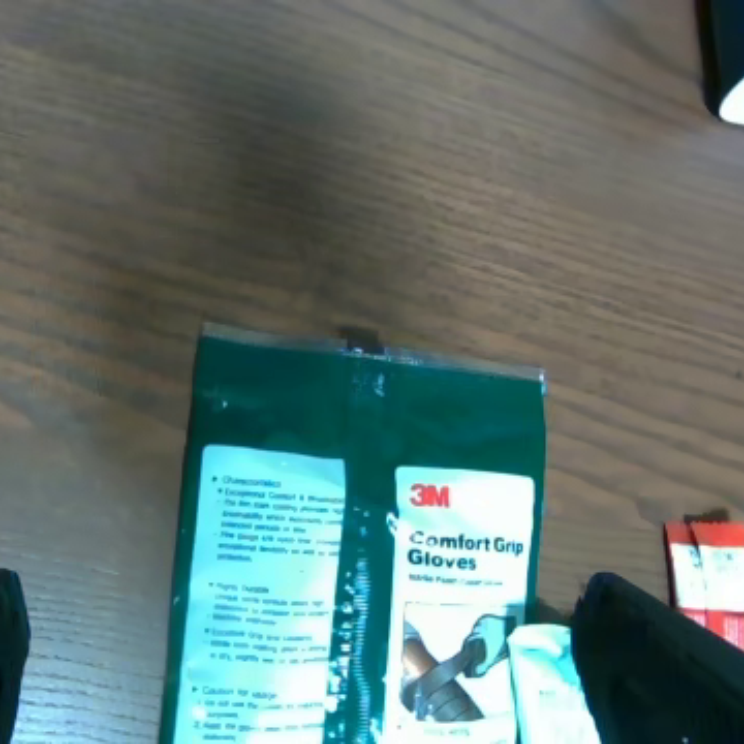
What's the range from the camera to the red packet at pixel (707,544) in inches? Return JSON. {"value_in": 10.8}
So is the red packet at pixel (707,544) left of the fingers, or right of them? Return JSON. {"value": "right"}
